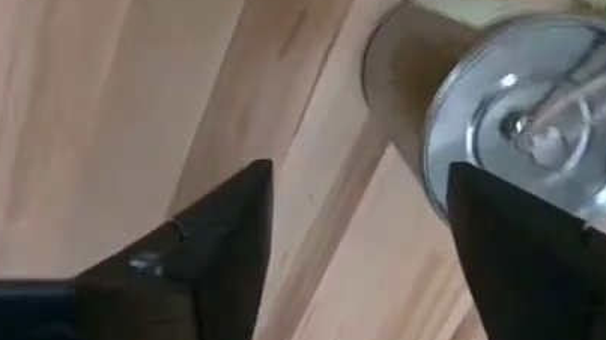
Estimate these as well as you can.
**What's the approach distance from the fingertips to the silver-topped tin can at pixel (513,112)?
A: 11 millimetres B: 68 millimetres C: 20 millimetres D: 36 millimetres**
D: 36 millimetres

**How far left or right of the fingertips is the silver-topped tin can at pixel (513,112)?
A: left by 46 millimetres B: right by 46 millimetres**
B: right by 46 millimetres

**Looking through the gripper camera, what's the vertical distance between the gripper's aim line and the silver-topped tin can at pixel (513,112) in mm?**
Up by 6 millimetres

